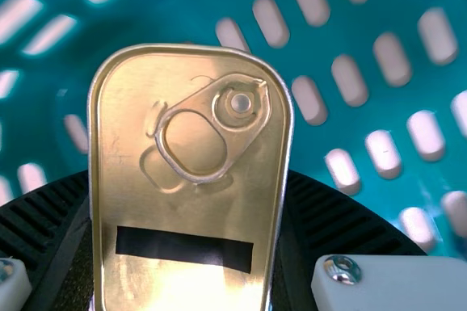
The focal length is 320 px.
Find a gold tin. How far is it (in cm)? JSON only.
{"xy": [186, 205], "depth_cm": 9.5}
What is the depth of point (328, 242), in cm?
8.3
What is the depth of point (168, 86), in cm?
9.1
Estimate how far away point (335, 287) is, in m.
0.06
